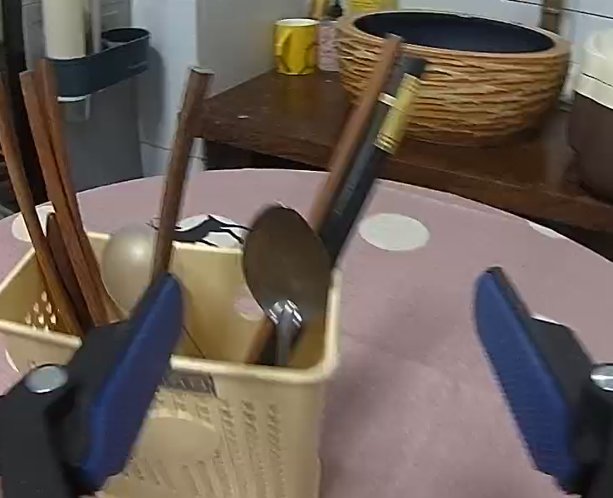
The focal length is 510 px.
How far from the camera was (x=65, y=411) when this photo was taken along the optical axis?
7.5 cm

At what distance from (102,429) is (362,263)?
0.418 meters

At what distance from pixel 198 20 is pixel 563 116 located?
26.50 inches

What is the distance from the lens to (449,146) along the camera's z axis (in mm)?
704

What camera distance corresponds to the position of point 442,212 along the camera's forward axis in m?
0.559

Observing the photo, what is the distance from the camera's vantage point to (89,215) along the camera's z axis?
54.0 centimetres

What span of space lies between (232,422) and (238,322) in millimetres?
63

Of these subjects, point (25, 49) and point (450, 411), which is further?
point (25, 49)

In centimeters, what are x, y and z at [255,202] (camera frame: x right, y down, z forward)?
(-5.8, -5.2, 57.3)

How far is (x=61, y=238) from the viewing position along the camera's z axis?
0.741 ft

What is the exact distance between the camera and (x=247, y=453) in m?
0.209

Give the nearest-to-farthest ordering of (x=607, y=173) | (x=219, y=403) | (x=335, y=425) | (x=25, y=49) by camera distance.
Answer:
(x=219, y=403)
(x=335, y=425)
(x=607, y=173)
(x=25, y=49)

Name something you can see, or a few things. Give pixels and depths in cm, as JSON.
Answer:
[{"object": "black-handled utensil", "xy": [370, 165], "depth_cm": 20.8}, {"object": "dark spoon", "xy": [286, 265], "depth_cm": 19.4}, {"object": "holder", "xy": [195, 431], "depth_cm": 20.1}]

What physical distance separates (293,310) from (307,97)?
0.748 metres

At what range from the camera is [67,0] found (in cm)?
61.9

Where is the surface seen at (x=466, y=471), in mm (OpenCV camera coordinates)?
(98, 147, 295)

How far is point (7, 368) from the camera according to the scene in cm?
34.7

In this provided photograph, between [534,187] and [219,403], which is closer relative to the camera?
[219,403]
